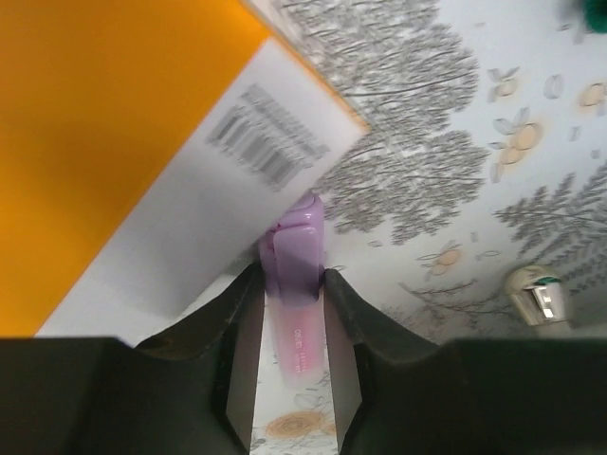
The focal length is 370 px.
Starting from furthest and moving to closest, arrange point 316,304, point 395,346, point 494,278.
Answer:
point 494,278 > point 316,304 > point 395,346

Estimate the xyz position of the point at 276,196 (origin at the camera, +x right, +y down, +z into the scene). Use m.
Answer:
(-0.006, -0.010, 0.113)

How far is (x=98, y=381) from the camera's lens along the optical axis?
0.105 ft

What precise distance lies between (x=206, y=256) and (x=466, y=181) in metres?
0.10

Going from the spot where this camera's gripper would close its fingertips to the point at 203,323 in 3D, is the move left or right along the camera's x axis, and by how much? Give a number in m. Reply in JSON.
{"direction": "left", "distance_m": 0.021}

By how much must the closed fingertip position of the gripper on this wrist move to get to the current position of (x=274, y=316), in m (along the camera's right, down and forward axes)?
(-0.008, 0.017, 0.006)

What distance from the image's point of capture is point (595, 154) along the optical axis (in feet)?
0.48

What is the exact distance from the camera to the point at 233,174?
0.348 feet

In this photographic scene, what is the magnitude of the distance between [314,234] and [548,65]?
92 millimetres

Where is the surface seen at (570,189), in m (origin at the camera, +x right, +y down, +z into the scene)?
(0.116, -0.018, 0.155)

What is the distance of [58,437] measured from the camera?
29 millimetres

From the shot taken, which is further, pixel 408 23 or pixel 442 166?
pixel 442 166

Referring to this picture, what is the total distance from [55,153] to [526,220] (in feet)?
0.58

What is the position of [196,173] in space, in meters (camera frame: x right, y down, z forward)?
(-0.028, -0.016, 0.104)

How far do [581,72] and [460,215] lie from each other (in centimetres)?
6.2

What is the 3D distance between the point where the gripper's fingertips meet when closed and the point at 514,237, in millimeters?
104

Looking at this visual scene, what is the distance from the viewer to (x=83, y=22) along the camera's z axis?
3.09 inches

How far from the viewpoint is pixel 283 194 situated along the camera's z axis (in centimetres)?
11.3

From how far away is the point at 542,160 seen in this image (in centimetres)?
14.2

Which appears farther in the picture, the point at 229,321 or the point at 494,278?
the point at 494,278

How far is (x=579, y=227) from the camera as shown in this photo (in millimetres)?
173

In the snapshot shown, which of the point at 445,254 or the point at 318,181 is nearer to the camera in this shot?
the point at 318,181

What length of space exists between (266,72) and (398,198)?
7.3 cm

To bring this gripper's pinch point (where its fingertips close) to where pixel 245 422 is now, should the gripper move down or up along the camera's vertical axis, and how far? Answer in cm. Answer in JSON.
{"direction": "down", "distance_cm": 3.2}

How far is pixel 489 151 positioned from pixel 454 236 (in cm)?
4.1

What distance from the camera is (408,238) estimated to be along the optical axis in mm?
155

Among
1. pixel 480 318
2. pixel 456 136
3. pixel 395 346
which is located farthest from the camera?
pixel 480 318
